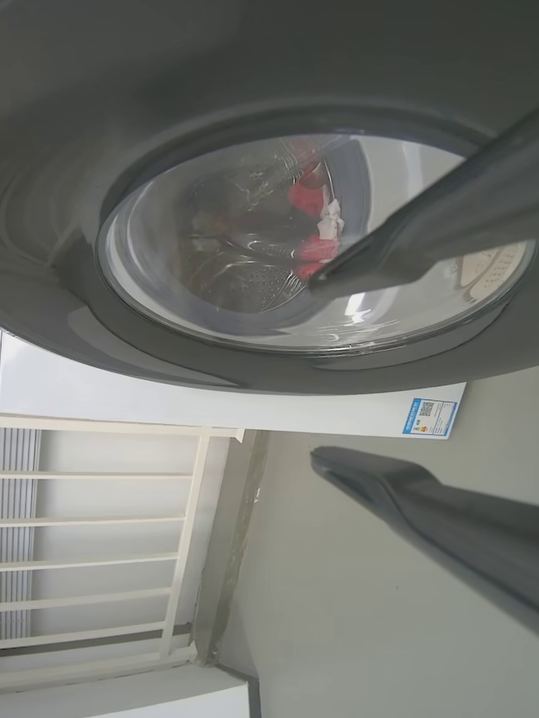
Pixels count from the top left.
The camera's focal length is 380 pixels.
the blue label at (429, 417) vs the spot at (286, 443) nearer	The blue label at (429, 417)
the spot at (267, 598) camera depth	119 cm
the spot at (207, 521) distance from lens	140 cm
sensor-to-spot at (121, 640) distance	129 cm
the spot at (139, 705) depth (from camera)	111 cm
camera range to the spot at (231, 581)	136 cm
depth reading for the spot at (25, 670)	114 cm
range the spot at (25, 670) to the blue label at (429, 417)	155 cm
